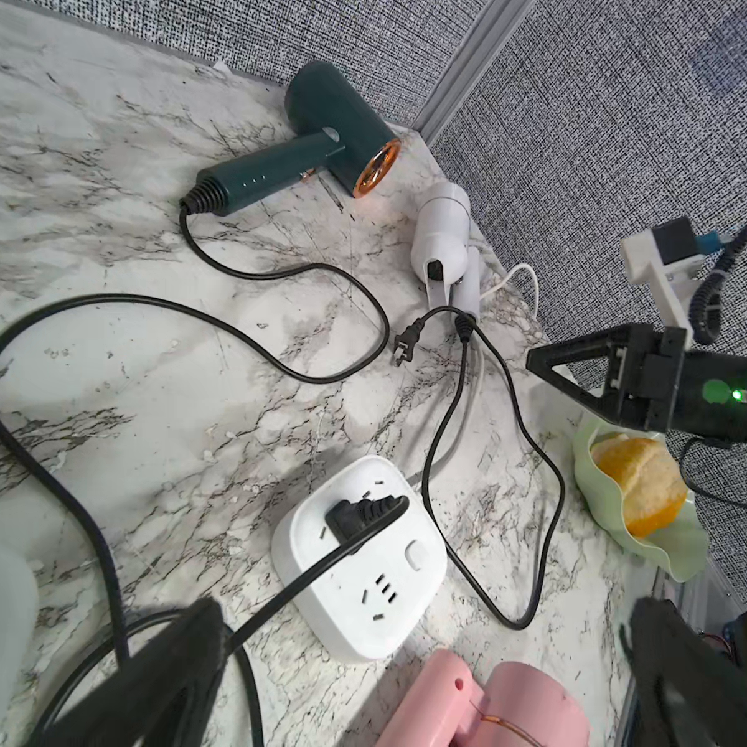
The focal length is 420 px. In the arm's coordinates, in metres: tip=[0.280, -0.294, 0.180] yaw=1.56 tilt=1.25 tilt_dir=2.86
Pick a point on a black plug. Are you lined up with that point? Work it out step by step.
Black plug: pixel (350, 517)
Spot straight below the gripper: (199, 683)
Offset right in the picture ≈ 0.046 m
Offset up in the picture ≈ 0.072 m
Picture right, in the arm's axes = (cos(yaw), sin(yaw)) = (cos(1.56), sin(1.56)) = (0.011, 1.000)
Picture up, in the arm's axes = (-sin(yaw), cos(yaw)) = (-1.000, 0.011)
Move = offset right * picture right + offset up * picture up = 0.046 * (0.011, 1.000) + 0.072 * (-1.000, 0.011) = (-0.071, 0.047) m
Target = tip + move = (0.280, -0.294) + (-0.071, 0.047) = (0.209, -0.247) m
Distance to move = sqrt((-0.071)^2 + 0.047^2) = 0.085 m
Lined up (within 0.02 m)? 0.085 >= 0.02, so no
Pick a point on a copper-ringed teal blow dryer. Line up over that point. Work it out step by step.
Copper-ringed teal blow dryer: pixel (345, 141)
Spot straight below the gripper: (199, 683)
Offset right in the picture ≈ -0.008 m (measured in the arm's xy plane; from this camera angle, the point appears right of the landing spot)
Offset up in the picture ≈ 0.416 m
Picture right, in the arm's axes = (cos(yaw), sin(yaw)) = (cos(1.56), sin(1.56)) = (0.011, 1.000)
Picture up, in the arm's axes = (-sin(yaw), cos(yaw)) = (-1.000, 0.011)
Move = offset right * picture right + offset up * picture up = -0.008 * (0.011, 1.000) + 0.416 * (-1.000, 0.011) = (-0.416, -0.003) m
Target = tip + move = (0.280, -0.294) + (-0.416, -0.003) = (-0.136, -0.297) m
Distance to move = sqrt((-0.416)^2 + (-0.003)^2) = 0.416 m
Lined up to begin with (within 0.02 m)? 0.416 >= 0.02, so no
